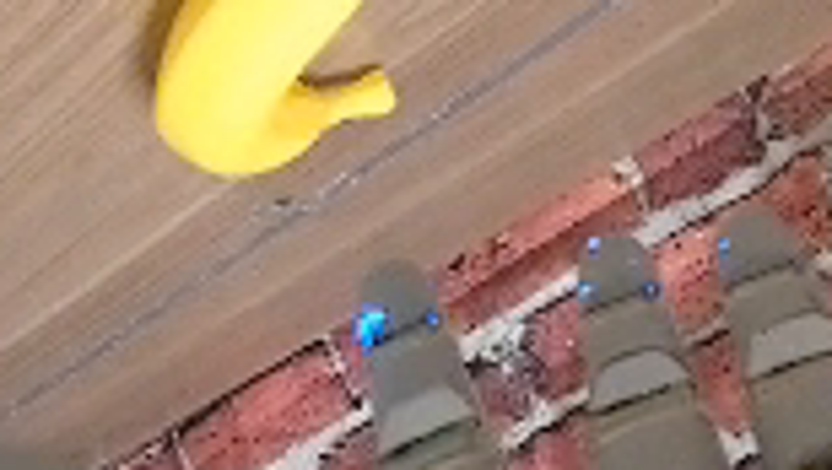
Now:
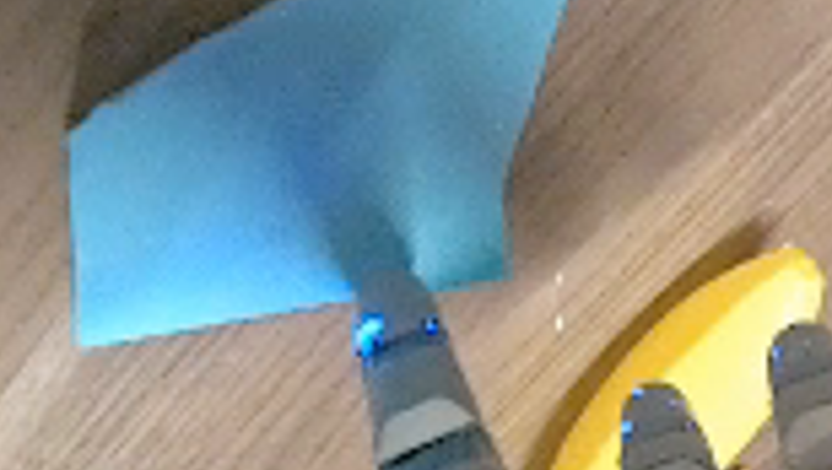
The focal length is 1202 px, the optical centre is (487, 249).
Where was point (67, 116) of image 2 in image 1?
out of view
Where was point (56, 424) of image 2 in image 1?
out of view
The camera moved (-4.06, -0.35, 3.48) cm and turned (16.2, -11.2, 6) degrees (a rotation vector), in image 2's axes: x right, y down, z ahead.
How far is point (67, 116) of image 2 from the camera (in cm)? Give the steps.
In image 1: out of view, so can't triangulate
Depth ≈ 16.4 cm
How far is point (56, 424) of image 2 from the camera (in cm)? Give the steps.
In image 1: out of view, so can't triangulate
Depth ≈ 21.8 cm
